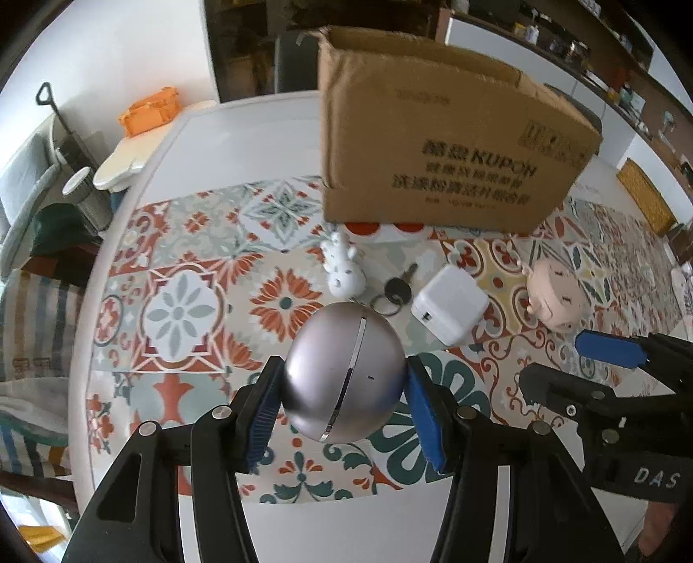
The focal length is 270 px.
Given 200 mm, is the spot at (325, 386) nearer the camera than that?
Yes.
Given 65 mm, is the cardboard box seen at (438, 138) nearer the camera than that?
No.
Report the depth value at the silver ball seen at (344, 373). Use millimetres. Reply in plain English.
It's 94 mm away.
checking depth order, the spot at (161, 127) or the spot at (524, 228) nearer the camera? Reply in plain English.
Closer: the spot at (524, 228)
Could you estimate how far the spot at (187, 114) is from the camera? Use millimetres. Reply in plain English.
It's about 372 mm away.
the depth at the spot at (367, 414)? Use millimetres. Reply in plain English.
That's 93 mm.
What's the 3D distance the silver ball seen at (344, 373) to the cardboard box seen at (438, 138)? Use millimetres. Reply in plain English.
Roughly 152 mm in a straight line.
